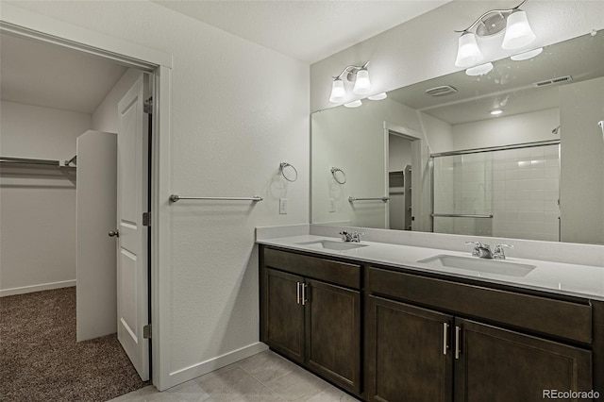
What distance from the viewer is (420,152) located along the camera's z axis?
2.24m

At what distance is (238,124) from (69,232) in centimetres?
348

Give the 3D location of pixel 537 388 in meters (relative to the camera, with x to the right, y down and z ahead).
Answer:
(0.87, 0.70, 1.21)

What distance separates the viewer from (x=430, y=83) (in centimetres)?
211

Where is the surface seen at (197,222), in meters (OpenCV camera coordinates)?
(-0.70, 0.14, 2.20)

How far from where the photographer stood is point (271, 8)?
204 cm

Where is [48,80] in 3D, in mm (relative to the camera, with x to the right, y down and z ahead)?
(-2549, -1211, 3271)

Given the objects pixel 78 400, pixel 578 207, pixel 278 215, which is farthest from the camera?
pixel 278 215

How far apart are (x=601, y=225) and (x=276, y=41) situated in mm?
2299

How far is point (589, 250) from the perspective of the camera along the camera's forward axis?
157 cm

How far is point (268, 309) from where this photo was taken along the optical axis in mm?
2465

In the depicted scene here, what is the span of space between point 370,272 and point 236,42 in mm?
1883

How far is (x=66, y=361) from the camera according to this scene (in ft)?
7.77

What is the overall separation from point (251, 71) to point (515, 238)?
2097mm

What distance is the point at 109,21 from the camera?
180 cm

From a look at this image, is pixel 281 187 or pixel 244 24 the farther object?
pixel 281 187

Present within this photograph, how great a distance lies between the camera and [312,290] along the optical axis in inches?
82.3

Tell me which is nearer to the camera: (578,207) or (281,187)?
(578,207)

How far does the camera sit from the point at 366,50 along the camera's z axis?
8.07ft

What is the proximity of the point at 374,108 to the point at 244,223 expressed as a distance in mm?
1309

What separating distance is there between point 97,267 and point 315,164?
2.12m

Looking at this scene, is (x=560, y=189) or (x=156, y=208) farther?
(x=156, y=208)

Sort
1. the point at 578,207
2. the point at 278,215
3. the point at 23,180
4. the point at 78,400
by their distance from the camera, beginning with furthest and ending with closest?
the point at 23,180, the point at 278,215, the point at 78,400, the point at 578,207
